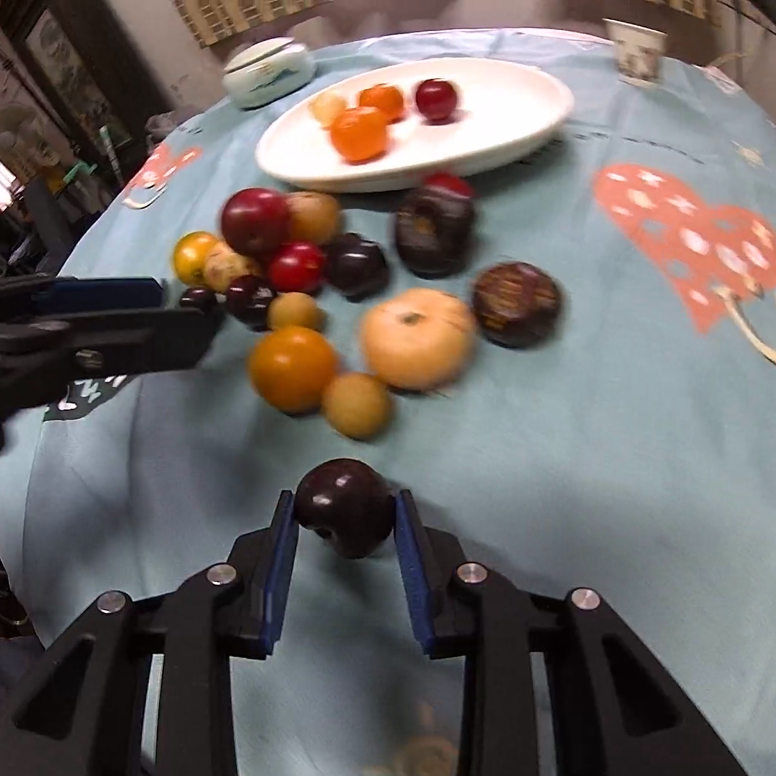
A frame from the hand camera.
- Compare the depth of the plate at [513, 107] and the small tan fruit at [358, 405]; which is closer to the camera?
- The small tan fruit is the nearer one.
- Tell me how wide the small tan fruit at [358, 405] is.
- 2.7 cm wide.
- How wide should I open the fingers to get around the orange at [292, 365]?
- Something like 3.6 cm.
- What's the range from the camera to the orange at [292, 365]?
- I'd say 15.1 cm.
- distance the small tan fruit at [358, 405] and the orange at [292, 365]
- Approximately 3.1 cm.
